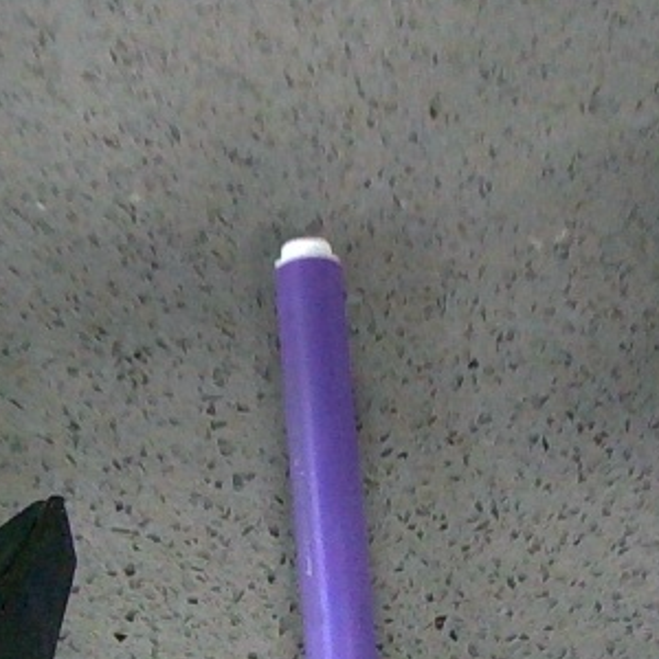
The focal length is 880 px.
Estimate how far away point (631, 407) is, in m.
0.21
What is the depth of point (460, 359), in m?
0.20
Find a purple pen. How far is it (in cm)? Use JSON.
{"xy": [326, 477], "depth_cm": 18.6}
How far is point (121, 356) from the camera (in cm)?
19.3
